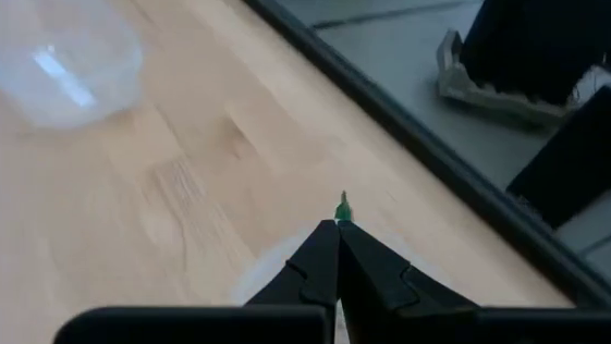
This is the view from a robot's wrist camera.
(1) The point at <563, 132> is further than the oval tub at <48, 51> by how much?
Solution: 38.5 in
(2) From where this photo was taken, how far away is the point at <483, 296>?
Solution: 8.7 in
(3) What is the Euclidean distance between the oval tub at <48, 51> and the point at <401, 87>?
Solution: 71.3 in
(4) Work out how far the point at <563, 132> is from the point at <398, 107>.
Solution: 50.6 in
